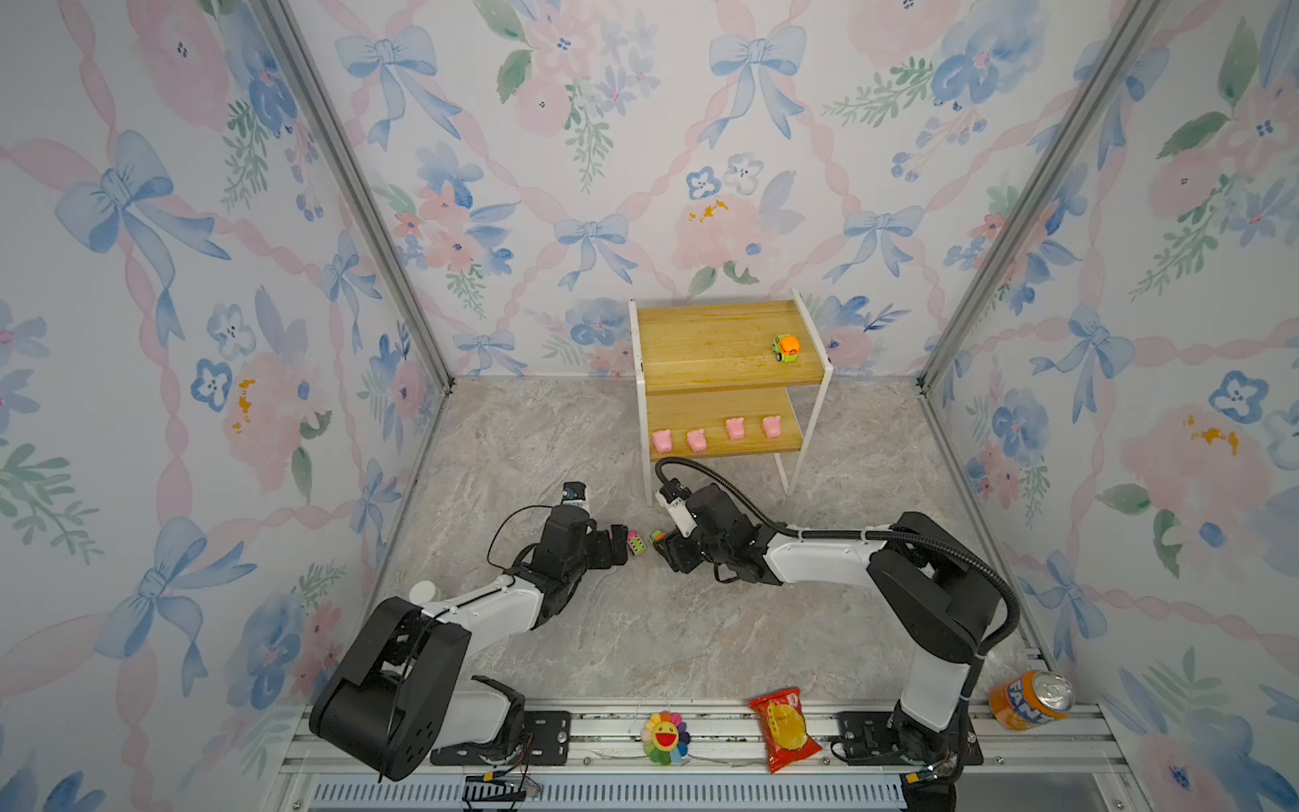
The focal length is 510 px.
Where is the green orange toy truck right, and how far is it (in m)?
(786, 346), 0.767 m
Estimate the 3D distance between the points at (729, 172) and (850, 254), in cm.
30.1
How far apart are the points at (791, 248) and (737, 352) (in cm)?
33.1
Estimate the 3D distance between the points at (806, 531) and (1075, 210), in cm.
72.5
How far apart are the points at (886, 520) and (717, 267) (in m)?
0.607
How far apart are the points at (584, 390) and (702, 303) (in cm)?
34.6
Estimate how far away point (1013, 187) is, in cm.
89.8
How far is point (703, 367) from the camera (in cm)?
78.6
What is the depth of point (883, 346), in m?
1.184
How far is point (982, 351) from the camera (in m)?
1.067
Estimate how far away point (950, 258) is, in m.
1.010
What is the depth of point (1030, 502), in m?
0.927
